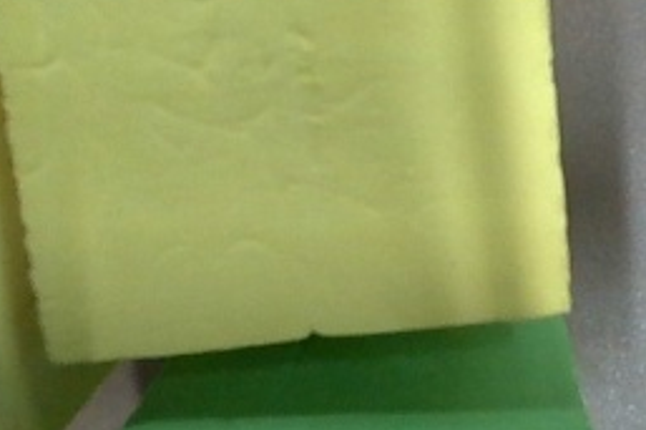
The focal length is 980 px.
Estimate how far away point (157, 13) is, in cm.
10.9
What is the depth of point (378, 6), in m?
0.109
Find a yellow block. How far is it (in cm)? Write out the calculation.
Pixel: (275, 46)
Edge pixels: (9, 112), (551, 57)
Size in pixels = √((551 − 9)² + (112 − 57)²) = 545 px
Real size ≈ 6.2 cm
Distance = focal length × real size / size in pixels = 980 × 6.2 / 545 = 11.1 cm
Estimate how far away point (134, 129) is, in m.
0.111
